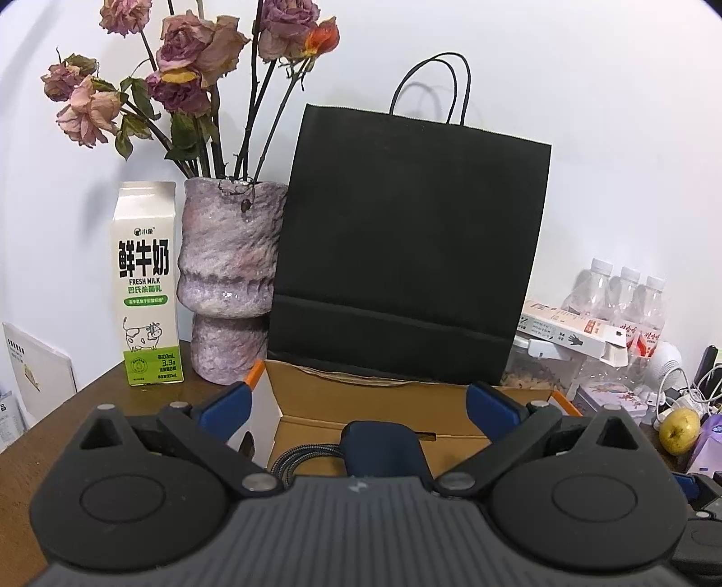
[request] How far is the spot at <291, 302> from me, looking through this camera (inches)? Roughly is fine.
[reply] Around 13 inches.
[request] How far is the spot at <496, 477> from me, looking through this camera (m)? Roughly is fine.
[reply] Approximately 0.06 meters.
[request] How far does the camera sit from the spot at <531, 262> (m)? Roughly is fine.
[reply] 0.30 meters.
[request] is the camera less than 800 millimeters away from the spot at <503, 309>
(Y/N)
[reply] Y
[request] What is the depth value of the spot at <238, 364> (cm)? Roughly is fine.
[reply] It's about 38 centimeters away.
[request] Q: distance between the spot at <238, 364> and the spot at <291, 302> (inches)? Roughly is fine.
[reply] Estimated: 4 inches.
